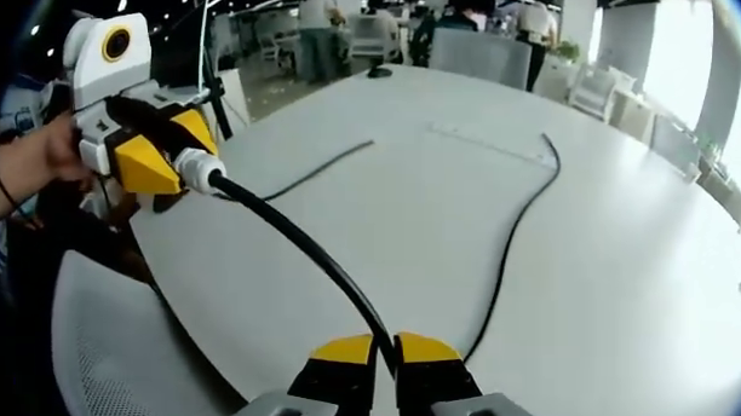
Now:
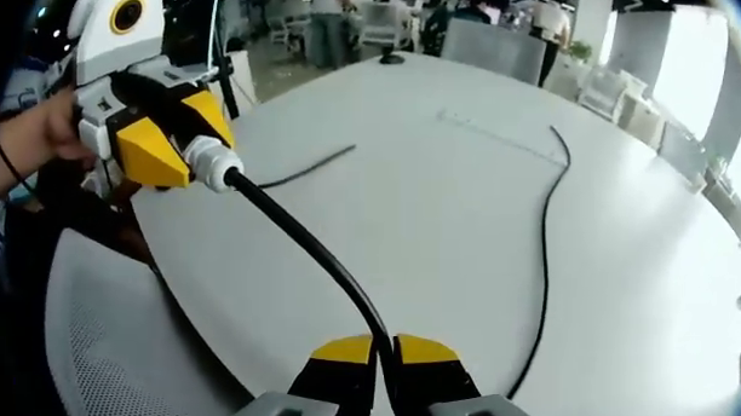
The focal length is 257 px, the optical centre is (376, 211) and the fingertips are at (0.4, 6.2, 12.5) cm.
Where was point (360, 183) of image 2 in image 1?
[351, 193]
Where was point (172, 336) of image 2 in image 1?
[172, 352]
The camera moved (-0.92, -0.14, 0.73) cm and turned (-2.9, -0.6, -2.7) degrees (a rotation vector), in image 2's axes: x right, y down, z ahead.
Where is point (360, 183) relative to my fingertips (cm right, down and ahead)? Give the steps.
Match in image 1: (351, 193)
Lens distortion: small
With the camera's turn undone = (351, 193) rotated by (2.9, 0.6, 2.7) degrees = (355, 179)
Disparity in x = 355 - 360 = -5 px, too small to triangulate
Estimated depth ≈ 36.9 cm
Right of the camera = (x - centre x) · depth / focal length = (360 - 376) · 36.9 / 257 = -2.3 cm
Down from the camera = (y - centre y) · depth / focal length = (183 - 211) · 36.9 / 257 = -4.0 cm
Offset = (right, down, depth) - fingertips = (-2.3, -4.0, 36.9) - (0.4, 6.2, 12.5) = (-2.7, -10.2, 24.4) cm
If I closed now, would that point be between the fingertips? no
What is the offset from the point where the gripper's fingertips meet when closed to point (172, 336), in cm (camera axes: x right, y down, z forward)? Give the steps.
Match in image 1: (172, 352)
Lens distortion: too large to triangulate
Estimated depth ≈ 19.9 cm
Right of the camera ≈ -23.6 cm
Down from the camera ≈ 14.6 cm
Offset = (right, down, depth) - fingertips = (-23.6, 14.6, 19.9) - (0.4, 6.2, 12.5) = (-24.0, 8.4, 7.4) cm
If I closed now, would that point be between the fingertips? no
